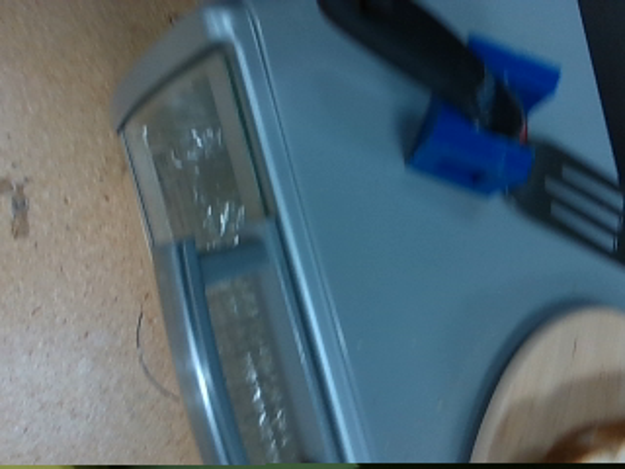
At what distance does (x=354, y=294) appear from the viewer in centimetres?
25.4

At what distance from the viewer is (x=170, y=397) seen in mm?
463

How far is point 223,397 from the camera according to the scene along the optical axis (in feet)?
0.716

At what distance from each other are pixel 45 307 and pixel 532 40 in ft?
1.193

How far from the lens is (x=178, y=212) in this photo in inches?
14.73

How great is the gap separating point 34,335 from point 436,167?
0.327 metres

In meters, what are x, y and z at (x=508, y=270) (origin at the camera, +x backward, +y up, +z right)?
(-0.283, -0.018, 0.088)

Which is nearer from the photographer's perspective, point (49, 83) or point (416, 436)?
point (416, 436)

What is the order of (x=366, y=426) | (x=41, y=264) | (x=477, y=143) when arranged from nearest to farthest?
(x=477, y=143)
(x=366, y=426)
(x=41, y=264)

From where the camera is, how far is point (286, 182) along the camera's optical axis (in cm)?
24.7

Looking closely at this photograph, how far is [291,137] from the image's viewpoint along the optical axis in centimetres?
24.7

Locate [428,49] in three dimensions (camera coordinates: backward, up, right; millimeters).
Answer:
(-204, 62, 36)

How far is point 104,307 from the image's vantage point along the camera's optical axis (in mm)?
448

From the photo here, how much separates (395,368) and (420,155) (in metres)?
0.092

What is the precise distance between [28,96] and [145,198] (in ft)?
0.454

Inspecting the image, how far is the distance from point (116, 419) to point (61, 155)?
19.9cm

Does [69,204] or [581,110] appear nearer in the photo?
[581,110]

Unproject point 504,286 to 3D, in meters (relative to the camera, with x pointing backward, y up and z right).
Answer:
(-0.282, -0.026, 0.086)

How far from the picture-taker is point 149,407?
457 millimetres

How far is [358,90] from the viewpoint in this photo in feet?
0.851

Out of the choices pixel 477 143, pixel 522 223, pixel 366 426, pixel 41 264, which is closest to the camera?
pixel 477 143

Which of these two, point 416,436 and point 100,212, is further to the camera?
point 100,212

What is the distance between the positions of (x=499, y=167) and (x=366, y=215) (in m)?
0.059
